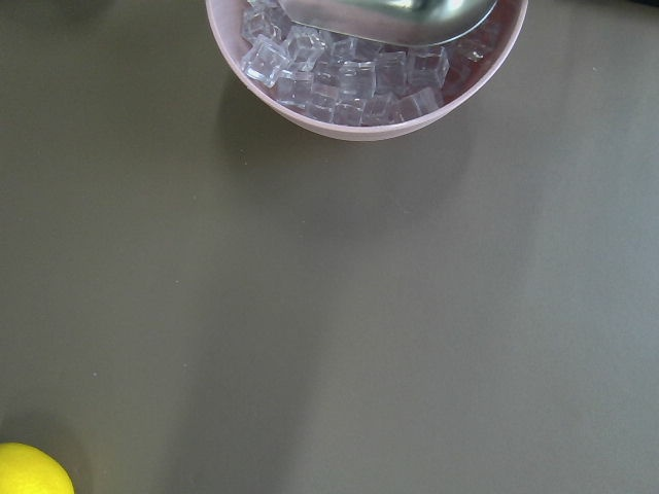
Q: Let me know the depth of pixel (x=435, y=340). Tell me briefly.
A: It's 0.357 m away.
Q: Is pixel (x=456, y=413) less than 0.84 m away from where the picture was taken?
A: yes
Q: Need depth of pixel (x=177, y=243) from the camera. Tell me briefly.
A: 0.375 m or so.
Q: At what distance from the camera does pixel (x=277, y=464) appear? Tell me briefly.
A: Close to 0.352 m.
